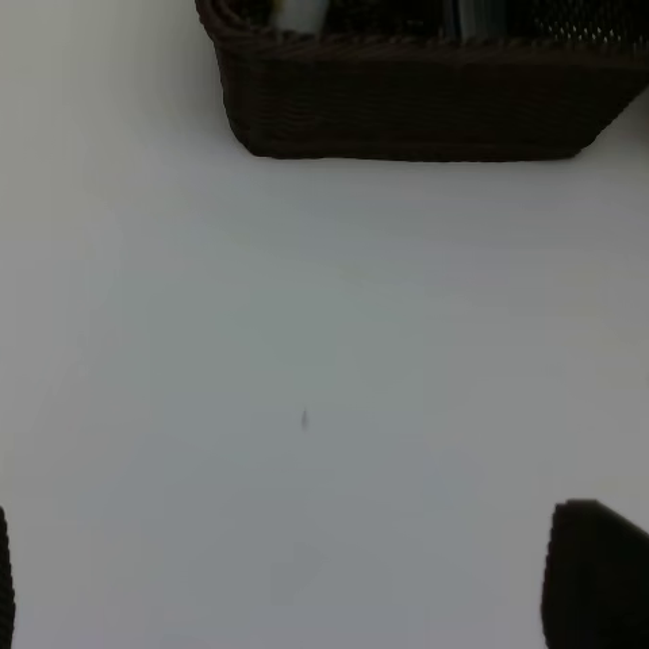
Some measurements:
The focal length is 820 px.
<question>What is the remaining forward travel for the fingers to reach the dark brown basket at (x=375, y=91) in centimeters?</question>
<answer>38.1 cm</answer>
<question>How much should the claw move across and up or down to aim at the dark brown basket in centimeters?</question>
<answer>right by 6.6 cm and up by 1.7 cm</answer>
